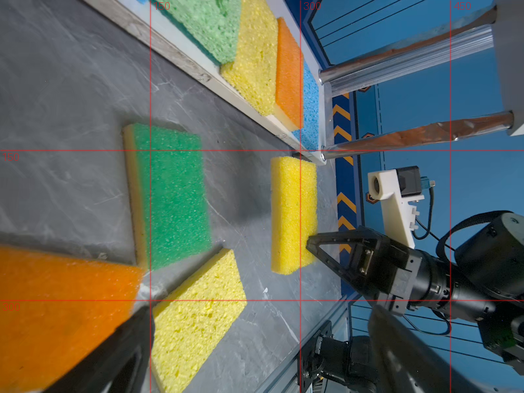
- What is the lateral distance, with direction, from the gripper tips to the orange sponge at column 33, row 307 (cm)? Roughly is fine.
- 13 centimeters to the left, roughly.
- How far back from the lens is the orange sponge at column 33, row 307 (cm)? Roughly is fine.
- About 12 centimeters from the camera.
